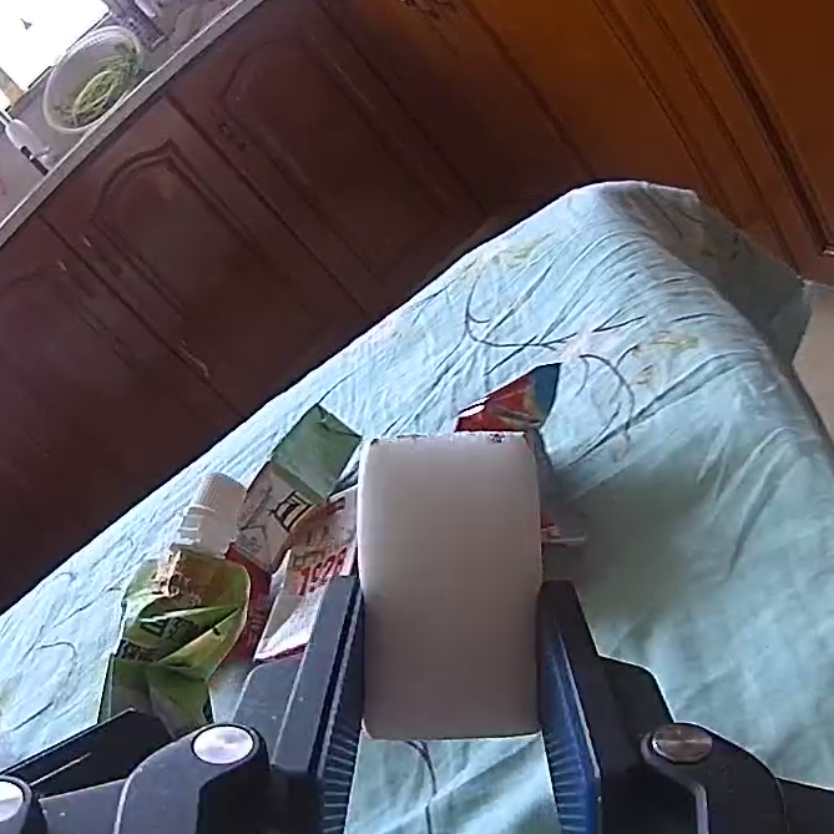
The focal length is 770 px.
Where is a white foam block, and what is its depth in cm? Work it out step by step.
Position in the image: (450, 537)
Opposite edges: (449, 435), (449, 737)
Apparent size = 737 − 435 = 302 px
Real size ≈ 4.6 cm
Depth = focal length × real size / apparent size = 770 × 4.6 / 302 = 11.7 cm
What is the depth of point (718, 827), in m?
0.066
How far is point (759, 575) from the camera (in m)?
0.201
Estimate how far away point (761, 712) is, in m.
0.171
